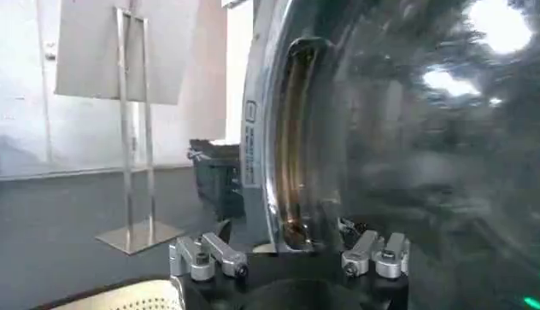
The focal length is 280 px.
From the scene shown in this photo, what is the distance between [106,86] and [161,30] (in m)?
0.36

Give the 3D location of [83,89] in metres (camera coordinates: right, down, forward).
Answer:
(-0.777, -0.273, 1.184)

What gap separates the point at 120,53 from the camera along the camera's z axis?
1215mm

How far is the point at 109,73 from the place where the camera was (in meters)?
1.24

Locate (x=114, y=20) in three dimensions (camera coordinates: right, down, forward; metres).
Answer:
(-0.649, -0.557, 1.186)

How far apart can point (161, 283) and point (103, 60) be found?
101.7 centimetres

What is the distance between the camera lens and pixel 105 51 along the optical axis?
119.8cm

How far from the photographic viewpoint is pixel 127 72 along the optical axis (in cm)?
128.1

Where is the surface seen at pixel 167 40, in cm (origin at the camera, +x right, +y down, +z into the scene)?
(-49.4, -55.3, 137.9)

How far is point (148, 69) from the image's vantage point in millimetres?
1327

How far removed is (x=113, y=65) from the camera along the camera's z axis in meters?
1.24

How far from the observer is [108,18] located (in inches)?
46.12

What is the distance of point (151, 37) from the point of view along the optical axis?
1.32 meters

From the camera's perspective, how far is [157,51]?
4.479 ft
